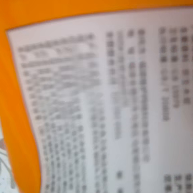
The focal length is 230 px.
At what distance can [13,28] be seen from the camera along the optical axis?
6.9cm

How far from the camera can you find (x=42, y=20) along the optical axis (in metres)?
0.066

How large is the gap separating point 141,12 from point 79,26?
17mm

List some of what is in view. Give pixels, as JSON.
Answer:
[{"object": "bright orange tissue pack", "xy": [128, 92]}]

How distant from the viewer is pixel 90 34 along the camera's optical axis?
0.062m

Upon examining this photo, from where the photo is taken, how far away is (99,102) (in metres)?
0.062

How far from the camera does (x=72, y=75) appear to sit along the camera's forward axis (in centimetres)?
6.4

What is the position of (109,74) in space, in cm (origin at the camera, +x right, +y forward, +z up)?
(0.4, 6.1, 0.5)

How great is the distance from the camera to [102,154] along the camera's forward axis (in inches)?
2.44

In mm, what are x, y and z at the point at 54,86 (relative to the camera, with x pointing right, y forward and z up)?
(-11, 66, 2)

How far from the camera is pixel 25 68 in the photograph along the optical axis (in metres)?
0.069

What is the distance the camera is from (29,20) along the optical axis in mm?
67

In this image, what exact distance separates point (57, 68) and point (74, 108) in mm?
11
